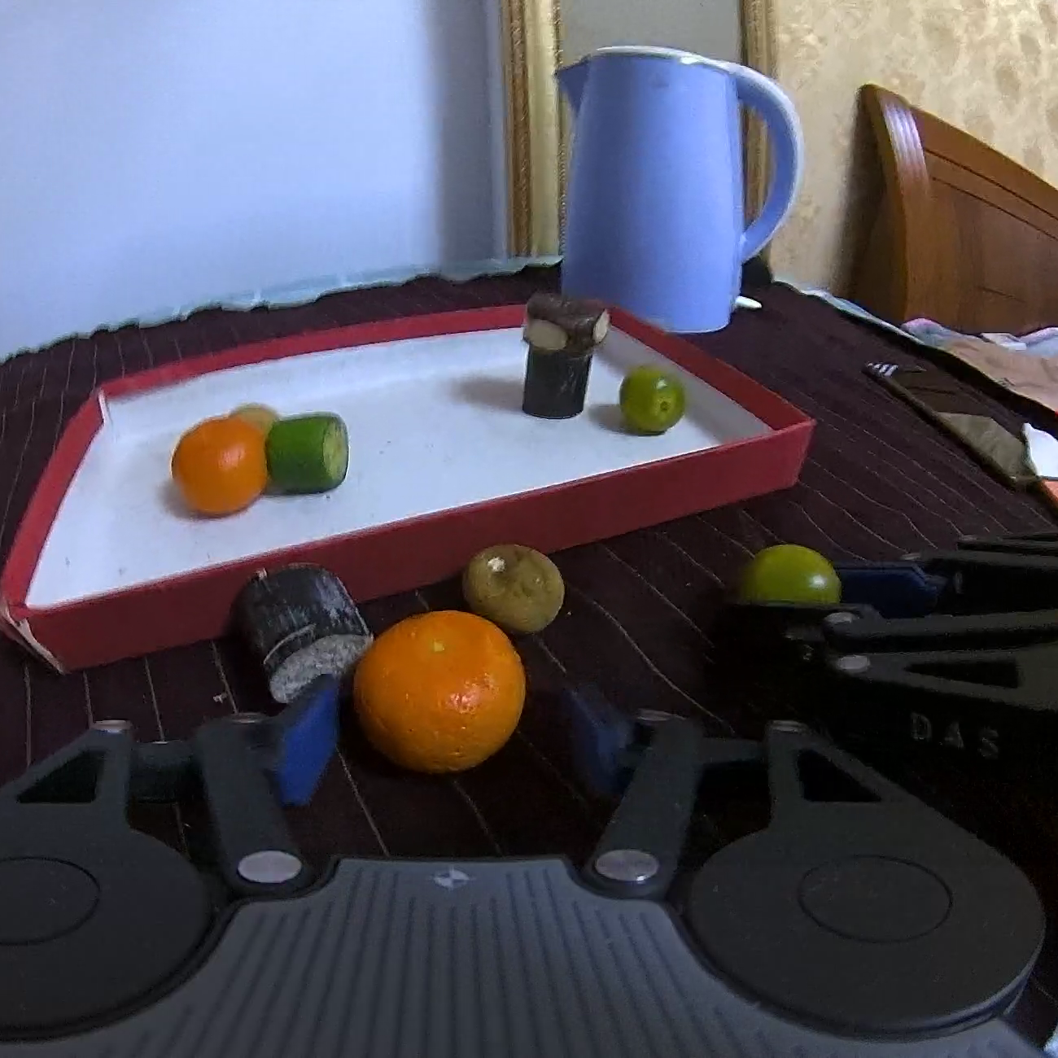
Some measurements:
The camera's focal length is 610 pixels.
**Width of the orange near (439, 684) please. (in meters)**
0.040

**Identify the one closer to the camera: the blue kettle near (657, 237) or the orange near (439, 684).**
orange

